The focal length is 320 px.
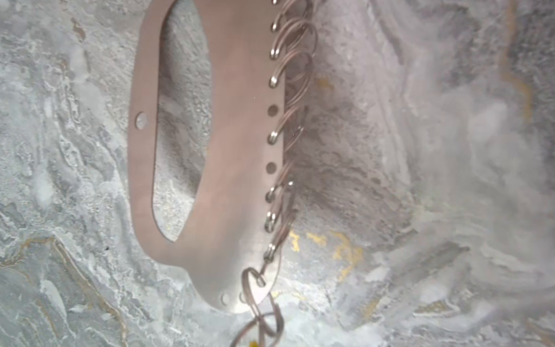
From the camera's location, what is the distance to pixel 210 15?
0.498ft

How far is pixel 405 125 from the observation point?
14.3 cm

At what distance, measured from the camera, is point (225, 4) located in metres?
0.149

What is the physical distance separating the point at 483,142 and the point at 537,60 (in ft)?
0.103

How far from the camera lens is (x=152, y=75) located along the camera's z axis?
166 mm

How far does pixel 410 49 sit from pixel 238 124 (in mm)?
75

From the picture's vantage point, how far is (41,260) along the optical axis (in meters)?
0.203

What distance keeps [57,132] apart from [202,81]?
0.097m

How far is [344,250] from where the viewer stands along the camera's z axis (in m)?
0.156

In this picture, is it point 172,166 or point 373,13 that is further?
point 172,166

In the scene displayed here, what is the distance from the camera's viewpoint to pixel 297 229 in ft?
0.524

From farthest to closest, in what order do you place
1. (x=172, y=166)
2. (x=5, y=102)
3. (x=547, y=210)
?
(x=5, y=102) > (x=172, y=166) > (x=547, y=210)

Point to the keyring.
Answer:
[234,127]

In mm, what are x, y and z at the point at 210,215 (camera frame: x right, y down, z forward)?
(-32, 19, 150)

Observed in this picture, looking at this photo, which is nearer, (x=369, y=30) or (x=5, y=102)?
(x=369, y=30)

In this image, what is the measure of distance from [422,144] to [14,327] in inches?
11.49

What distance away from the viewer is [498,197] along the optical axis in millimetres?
138

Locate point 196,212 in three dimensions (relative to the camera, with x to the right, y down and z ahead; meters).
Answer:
(-0.040, 0.018, 0.154)
